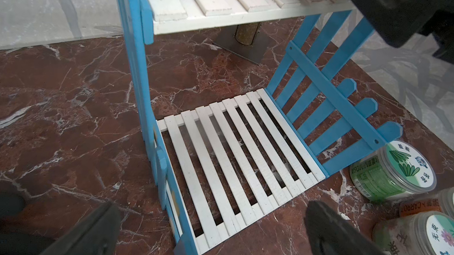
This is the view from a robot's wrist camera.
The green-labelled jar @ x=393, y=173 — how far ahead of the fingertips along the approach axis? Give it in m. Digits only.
0.169
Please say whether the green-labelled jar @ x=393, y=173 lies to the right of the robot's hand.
yes
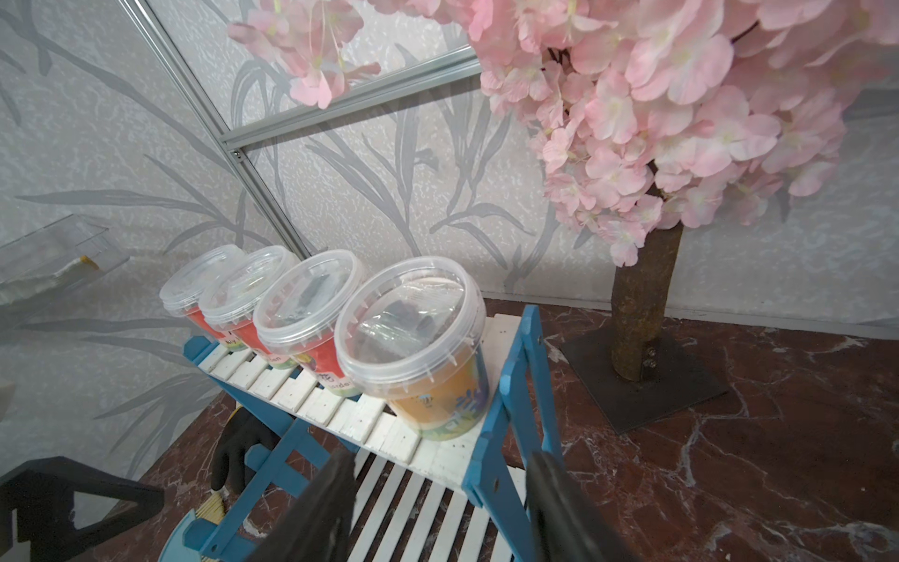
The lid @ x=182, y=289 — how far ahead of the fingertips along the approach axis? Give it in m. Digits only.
0.158
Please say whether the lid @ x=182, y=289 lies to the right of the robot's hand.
no
